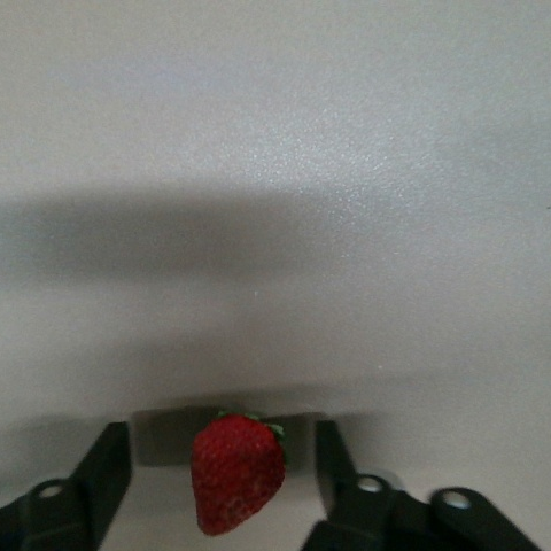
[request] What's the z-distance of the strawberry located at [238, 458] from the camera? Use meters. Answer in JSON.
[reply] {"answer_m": 0.13}
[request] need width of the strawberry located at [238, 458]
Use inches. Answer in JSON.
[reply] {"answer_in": 1}
